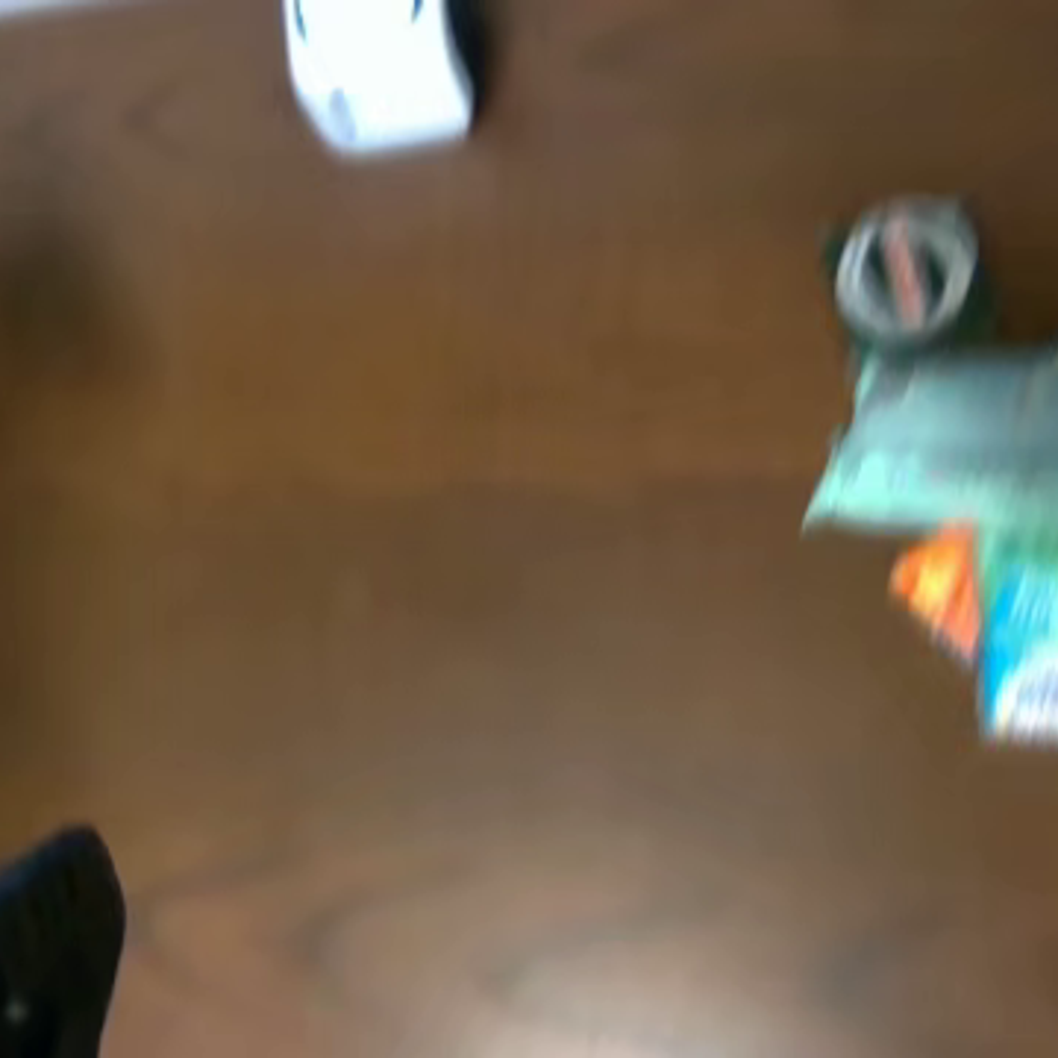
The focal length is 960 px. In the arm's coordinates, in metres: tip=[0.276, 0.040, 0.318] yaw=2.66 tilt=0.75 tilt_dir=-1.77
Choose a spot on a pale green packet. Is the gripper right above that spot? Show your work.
Pale green packet: pixel (985, 439)
Where the gripper would land: (771, 826)
Gap right in the image: about 0.092 m
Gap up in the image: about 0.144 m
Image right, in the arm's axes = (cos(yaw), sin(yaw)) = (cos(2.66), sin(2.66)) = (-0.886, 0.463)
Image up, in the arm's axes = (-sin(yaw), cos(yaw)) = (-0.463, -0.886)
Move = gap right * image right + gap up * image up = 0.092 * (-0.886, 0.463) + 0.144 * (-0.463, -0.886) = (-0.148, -0.085) m
New position = tip + move = (0.276, 0.040) + (-0.148, -0.085) = (0.128, -0.045) m
Length of the move = sqrt((-0.148)^2 + (-0.085)^2) = 0.171 m
Lined up (within 0.02 m)? 0.171 >= 0.02, so no
